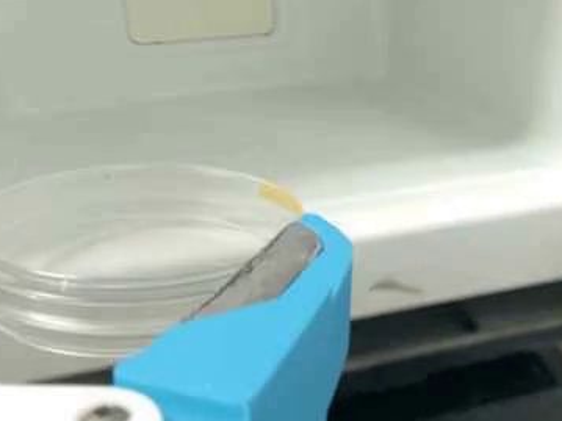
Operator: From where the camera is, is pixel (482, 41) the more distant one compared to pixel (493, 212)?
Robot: yes
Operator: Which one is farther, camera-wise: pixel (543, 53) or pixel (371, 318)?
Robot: pixel (543, 53)
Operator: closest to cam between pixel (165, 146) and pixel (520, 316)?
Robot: pixel (520, 316)
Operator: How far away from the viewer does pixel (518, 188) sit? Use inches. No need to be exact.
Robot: 11 inches
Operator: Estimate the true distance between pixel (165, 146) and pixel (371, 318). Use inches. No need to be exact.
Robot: 6 inches
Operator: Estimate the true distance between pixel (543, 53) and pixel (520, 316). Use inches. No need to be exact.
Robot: 5 inches
